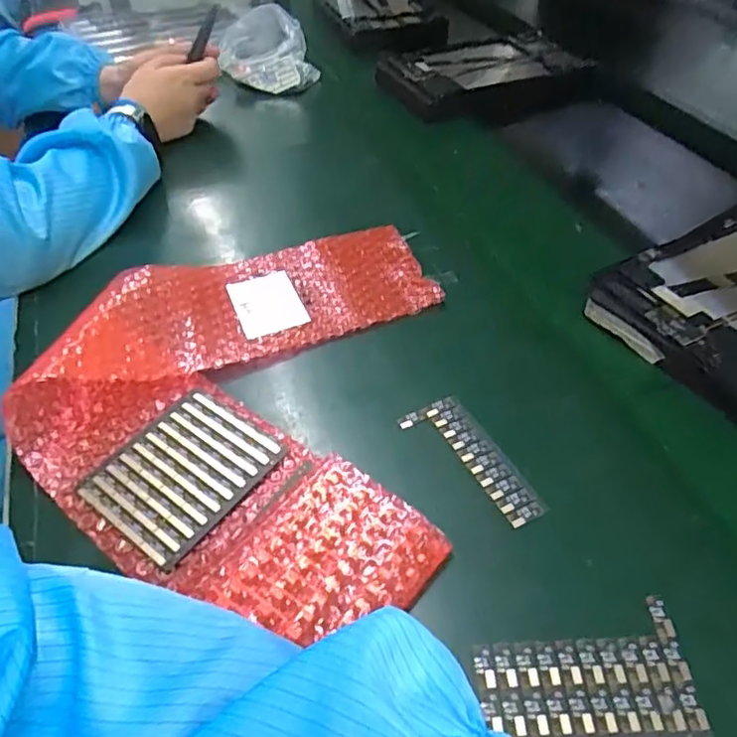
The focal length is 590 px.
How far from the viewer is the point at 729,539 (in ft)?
1.073

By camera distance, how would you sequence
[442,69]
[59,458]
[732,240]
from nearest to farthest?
[59,458] → [732,240] → [442,69]

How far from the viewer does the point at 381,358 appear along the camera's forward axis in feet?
1.392

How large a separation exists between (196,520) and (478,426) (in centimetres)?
18.1

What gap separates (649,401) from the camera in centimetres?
40.6

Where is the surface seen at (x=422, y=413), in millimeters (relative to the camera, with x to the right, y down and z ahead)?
(35, 29, 388)

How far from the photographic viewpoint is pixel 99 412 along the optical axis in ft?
1.310

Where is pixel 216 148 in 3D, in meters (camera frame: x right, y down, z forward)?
(-0.172, -0.248, 0.670)

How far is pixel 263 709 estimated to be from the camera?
7.86 inches

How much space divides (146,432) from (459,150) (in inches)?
18.26

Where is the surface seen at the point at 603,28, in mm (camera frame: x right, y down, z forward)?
(491, -711, 1242)

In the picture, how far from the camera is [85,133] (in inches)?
20.77

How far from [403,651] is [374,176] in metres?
0.496

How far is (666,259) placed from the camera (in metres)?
0.468

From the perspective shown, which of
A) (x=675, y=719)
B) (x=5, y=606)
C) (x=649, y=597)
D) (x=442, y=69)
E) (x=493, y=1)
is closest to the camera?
(x=5, y=606)

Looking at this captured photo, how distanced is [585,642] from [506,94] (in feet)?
2.132

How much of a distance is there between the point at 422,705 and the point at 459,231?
413 mm

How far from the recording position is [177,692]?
213 millimetres

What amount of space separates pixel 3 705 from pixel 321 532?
6.14 inches

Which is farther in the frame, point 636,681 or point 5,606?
point 636,681

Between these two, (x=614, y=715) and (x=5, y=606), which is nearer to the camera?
(x=5, y=606)

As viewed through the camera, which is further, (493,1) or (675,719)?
(493,1)

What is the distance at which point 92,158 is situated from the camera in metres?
0.530
